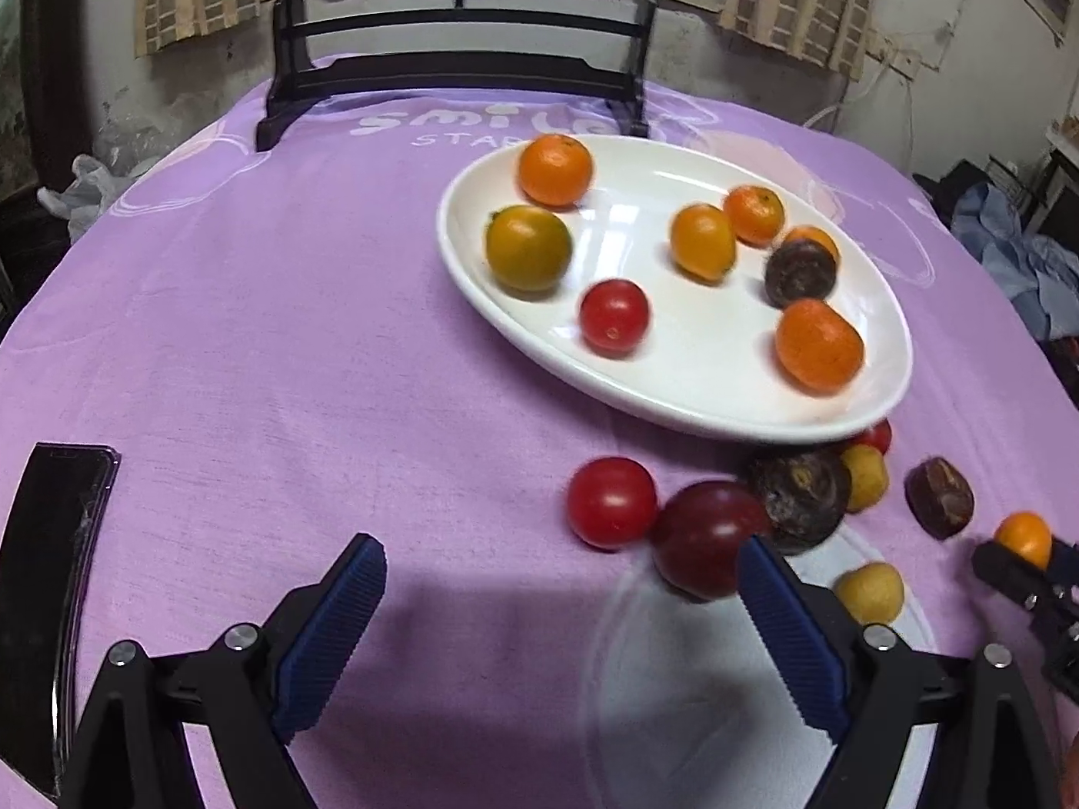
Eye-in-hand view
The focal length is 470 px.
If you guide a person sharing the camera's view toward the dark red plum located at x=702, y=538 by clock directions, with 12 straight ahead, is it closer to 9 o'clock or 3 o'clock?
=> 3 o'clock
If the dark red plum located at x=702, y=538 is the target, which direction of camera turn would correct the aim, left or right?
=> right
